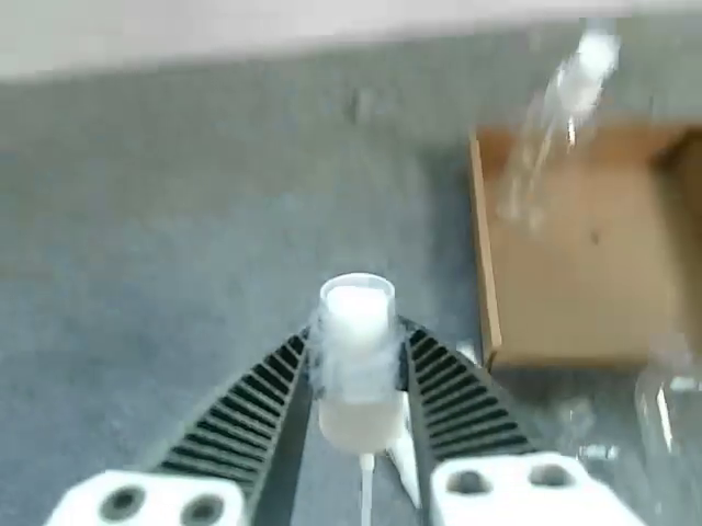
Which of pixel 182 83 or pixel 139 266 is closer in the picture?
pixel 139 266

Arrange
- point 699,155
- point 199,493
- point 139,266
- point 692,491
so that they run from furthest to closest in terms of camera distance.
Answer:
1. point 139,266
2. point 699,155
3. point 692,491
4. point 199,493

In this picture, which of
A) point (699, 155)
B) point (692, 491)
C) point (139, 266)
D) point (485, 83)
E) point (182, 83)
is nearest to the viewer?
point (692, 491)

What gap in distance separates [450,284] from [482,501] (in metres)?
0.27

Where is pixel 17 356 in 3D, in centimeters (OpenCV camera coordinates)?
(-23.4, 6.6, 34.9)

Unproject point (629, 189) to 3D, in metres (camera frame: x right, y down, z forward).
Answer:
(0.194, -0.052, 0.348)

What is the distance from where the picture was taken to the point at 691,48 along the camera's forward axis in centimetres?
39.8

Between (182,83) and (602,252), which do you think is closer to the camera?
(602,252)

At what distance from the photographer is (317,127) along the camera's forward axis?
407 millimetres

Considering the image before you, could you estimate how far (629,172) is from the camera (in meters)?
0.35

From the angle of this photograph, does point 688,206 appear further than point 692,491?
Yes

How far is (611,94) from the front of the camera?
0.39 m

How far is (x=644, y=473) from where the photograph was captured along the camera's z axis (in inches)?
10.90

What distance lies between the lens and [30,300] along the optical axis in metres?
0.37

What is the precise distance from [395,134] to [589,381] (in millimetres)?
226

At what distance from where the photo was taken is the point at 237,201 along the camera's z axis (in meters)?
0.39

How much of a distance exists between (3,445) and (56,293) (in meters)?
0.11

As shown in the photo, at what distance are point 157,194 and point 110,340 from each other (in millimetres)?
120

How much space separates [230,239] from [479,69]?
9.71 inches

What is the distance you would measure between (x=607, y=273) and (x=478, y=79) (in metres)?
0.19

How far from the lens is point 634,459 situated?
0.28 metres

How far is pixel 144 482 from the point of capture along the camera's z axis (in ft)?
0.25

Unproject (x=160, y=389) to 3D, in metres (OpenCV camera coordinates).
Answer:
(-0.125, 0.083, 0.328)
